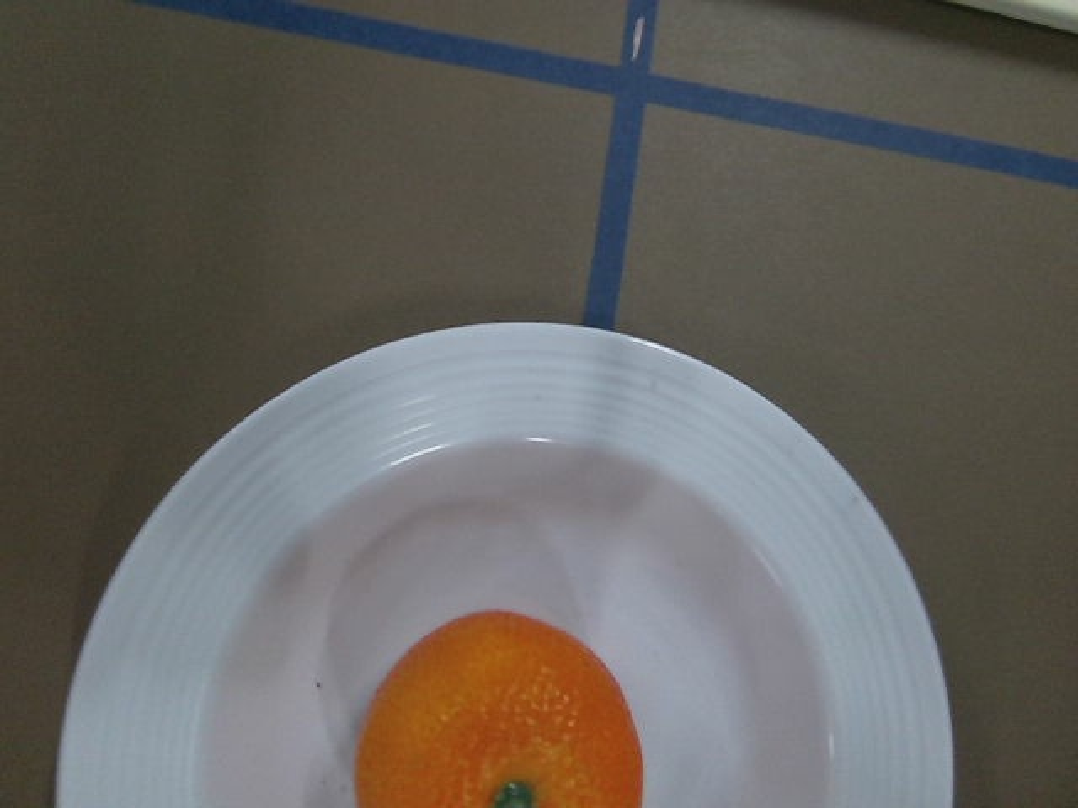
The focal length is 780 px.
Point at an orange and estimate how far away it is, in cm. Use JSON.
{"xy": [499, 714], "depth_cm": 16.7}
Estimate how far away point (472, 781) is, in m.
0.16
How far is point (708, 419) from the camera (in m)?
0.21
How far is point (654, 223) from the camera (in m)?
0.25
